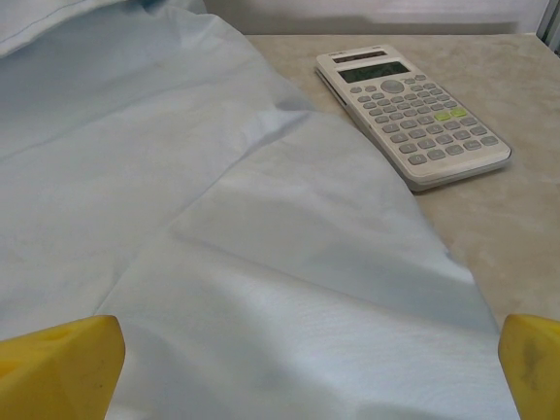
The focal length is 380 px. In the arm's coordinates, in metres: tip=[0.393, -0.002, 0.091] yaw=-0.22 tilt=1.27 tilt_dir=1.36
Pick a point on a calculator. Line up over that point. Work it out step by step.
Calculator: pixel (432, 138)
Spot straight below the gripper: (313, 409)
Offset right in the picture: about 0.081 m
Offset up in the picture: about 0.169 m
Picture right, in the arm's axes = (cos(yaw), sin(yaw)) = (cos(-0.22), sin(-0.22)) = (0.976, -0.218)
Picture up, in the arm's axes = (-sin(yaw), cos(yaw)) = (0.218, 0.976)
Move = offset right * picture right + offset up * picture up = 0.081 * (0.976, -0.218) + 0.169 * (0.218, 0.976) = (0.116, 0.147) m
New position = tip + move = (0.393, -0.002) + (0.116, 0.147) = (0.509, 0.145) m
Distance to move = sqrt(0.116^2 + 0.147^2) = 0.187 m
Lined up to begin with (within 0.02 m)? 0.187 >= 0.02, so no
